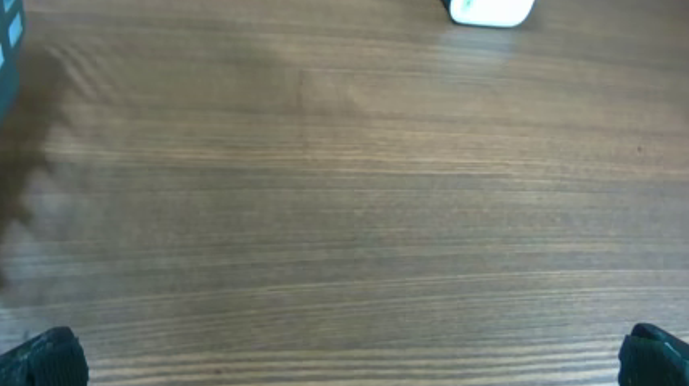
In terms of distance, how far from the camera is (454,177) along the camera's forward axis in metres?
0.36

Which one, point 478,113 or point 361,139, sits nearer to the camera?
point 361,139

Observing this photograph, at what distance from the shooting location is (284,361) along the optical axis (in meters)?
0.26

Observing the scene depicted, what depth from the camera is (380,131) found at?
14.78 inches

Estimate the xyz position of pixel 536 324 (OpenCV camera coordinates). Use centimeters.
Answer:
(11.1, 7.6, 30.3)

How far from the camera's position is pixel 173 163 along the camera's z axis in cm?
31.8

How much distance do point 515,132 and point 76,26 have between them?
0.34 metres

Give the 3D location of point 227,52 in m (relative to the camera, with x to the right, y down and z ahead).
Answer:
(-0.089, -0.107, 0.395)

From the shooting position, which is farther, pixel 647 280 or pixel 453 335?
pixel 647 280

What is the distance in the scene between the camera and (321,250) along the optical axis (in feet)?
0.99

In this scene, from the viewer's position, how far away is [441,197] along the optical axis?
34.9cm

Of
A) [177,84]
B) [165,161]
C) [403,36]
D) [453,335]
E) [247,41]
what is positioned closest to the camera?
[453,335]

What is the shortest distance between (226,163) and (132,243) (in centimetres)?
7.6

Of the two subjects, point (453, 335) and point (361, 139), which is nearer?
point (453, 335)

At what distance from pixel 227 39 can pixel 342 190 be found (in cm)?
16.5

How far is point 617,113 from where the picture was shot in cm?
45.7

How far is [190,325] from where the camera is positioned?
0.26 m

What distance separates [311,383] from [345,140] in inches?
6.59

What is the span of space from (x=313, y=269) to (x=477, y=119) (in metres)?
0.19

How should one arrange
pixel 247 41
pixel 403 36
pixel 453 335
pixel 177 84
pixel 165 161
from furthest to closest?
pixel 403 36 → pixel 247 41 → pixel 177 84 → pixel 165 161 → pixel 453 335

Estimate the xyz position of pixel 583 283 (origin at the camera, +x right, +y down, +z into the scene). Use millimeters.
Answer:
(151, 57, 329)

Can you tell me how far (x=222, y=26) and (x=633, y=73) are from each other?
1.305 ft

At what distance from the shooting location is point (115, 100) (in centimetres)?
34.0
